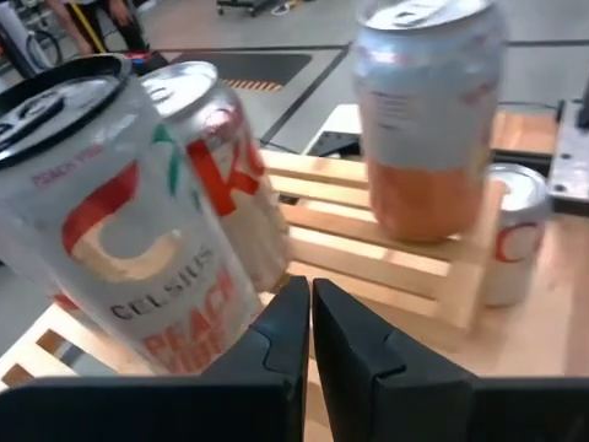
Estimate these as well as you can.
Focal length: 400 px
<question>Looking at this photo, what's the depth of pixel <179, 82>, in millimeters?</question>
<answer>174 millimeters, roughly.</answer>
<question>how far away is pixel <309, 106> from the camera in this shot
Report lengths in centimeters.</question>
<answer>242.0 centimeters from the camera.</answer>
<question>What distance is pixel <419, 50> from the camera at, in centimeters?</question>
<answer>I'd estimate 15.8 centimeters.</answer>
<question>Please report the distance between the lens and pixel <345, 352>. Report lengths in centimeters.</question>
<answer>I'd say 7.2 centimeters.</answer>
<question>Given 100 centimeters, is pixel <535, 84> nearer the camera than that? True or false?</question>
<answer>false</answer>
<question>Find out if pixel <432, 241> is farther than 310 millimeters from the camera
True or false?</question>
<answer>false</answer>
